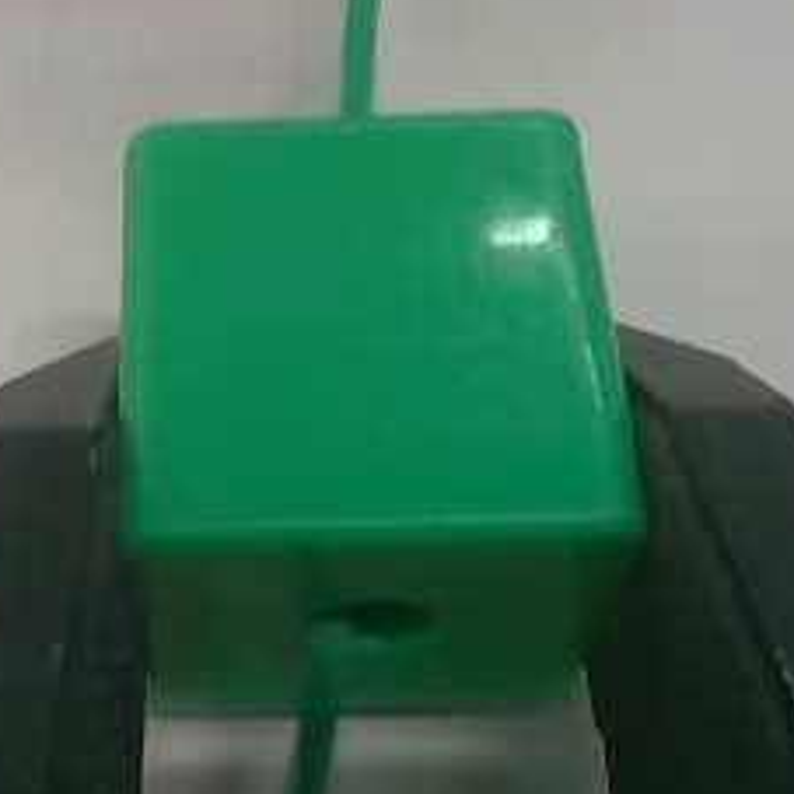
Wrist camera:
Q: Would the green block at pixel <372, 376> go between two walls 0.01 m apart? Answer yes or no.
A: No.
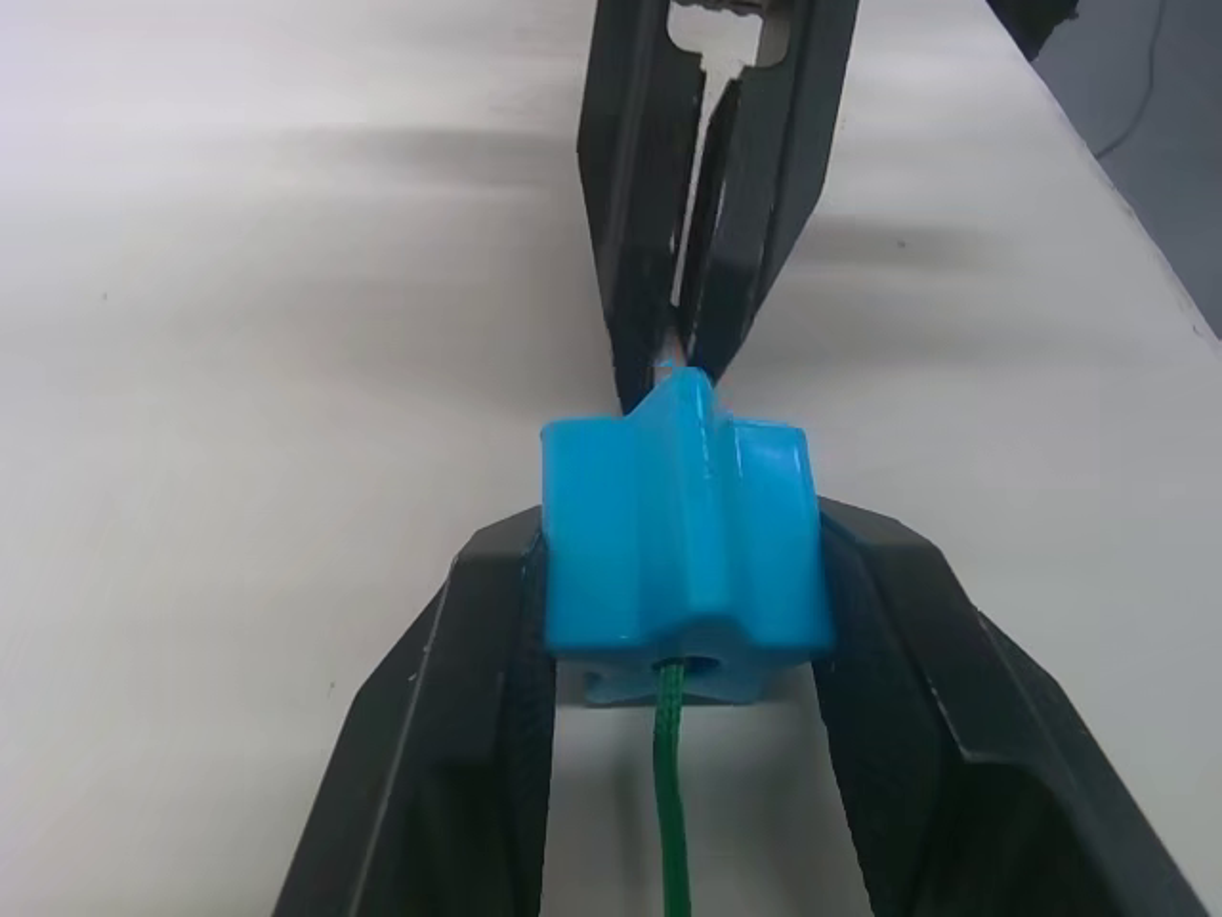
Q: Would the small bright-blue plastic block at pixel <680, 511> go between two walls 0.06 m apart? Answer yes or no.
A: Yes.
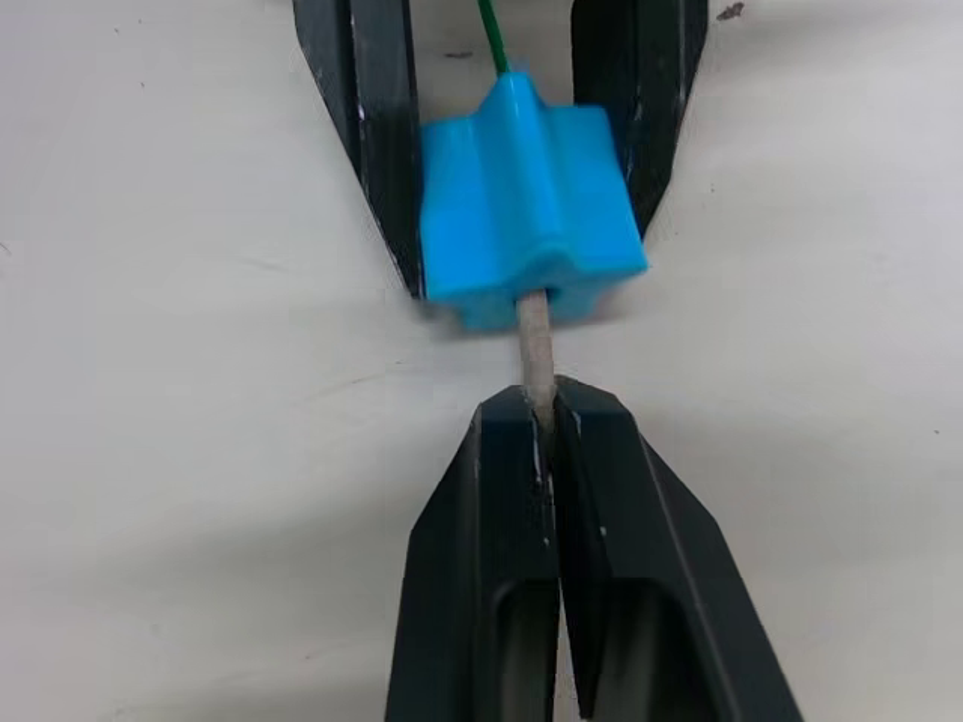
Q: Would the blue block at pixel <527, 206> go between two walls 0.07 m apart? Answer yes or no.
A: Yes.
